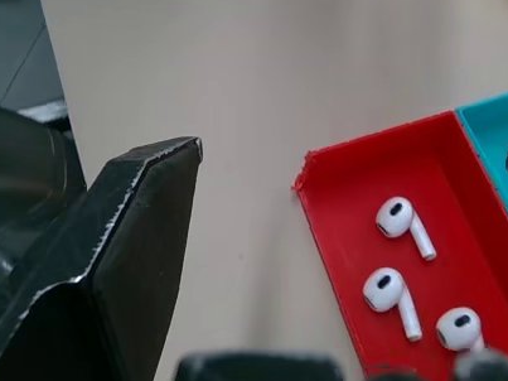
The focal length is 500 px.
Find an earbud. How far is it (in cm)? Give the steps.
Location: (397, 217)
Edge pixels: (383, 205), (434, 255)
Span in the image = sqrt((434 - 383)**2 + (255 - 205)**2) = 71 px
Real span ~ 3.1 cm
Distance = focal length * real span / span in the image = 500 * 3.1 / 71 = 21.8 cm
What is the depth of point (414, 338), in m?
0.200
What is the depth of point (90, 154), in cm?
21.9
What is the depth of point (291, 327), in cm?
20.0
